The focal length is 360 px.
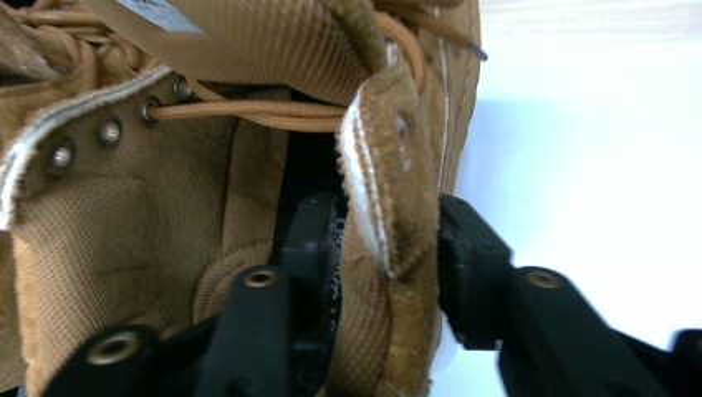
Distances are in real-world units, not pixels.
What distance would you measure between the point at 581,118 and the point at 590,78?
0.038 meters

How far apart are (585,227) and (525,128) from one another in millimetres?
107

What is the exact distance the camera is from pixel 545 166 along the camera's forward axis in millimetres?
341

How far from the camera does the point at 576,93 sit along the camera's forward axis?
337mm

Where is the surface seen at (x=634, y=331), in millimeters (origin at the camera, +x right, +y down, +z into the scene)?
(253, 117, 315)

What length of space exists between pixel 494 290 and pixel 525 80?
1.104 feet

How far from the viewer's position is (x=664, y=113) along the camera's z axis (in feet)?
1.044

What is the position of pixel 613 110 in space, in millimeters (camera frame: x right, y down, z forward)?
(244, -83, 329)

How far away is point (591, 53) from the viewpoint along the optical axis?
1.102 ft

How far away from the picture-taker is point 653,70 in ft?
1.058

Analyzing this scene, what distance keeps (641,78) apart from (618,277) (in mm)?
182

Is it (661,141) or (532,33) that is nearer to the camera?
(661,141)

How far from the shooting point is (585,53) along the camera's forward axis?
1.106ft

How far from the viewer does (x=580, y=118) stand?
0.335 metres

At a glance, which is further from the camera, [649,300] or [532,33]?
[532,33]

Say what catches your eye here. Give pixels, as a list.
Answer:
- tan lace (249, 113)

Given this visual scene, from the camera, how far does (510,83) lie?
0.353 meters
